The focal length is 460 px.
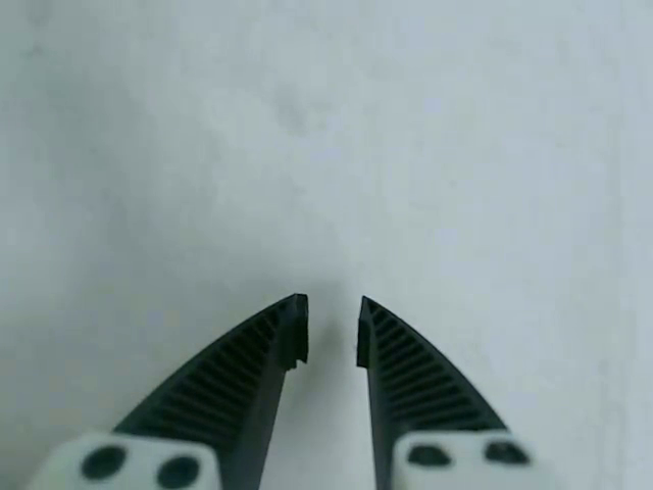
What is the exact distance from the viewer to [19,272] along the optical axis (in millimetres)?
145

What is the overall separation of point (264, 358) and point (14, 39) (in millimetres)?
134

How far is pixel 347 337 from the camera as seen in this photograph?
5.85 inches

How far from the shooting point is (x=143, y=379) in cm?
14.6

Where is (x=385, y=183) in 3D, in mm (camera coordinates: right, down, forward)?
(16, -20, 149)

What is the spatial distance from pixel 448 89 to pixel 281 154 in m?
0.06

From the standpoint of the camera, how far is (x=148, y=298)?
147 millimetres

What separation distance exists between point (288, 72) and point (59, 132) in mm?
76

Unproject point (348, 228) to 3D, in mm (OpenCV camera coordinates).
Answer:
(4, -6, 149)

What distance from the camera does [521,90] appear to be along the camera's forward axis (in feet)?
0.49

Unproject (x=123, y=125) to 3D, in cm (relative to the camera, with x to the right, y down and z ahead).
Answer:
(-6.8, -3.9, 14.9)

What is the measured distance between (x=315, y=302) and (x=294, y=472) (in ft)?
0.18

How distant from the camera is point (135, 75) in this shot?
0.15 metres

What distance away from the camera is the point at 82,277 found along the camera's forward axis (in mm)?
146

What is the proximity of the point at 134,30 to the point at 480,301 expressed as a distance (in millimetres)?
142

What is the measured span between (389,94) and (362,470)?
0.402 feet

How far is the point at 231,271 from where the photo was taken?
14.8 centimetres

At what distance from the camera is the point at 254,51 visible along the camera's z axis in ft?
0.49
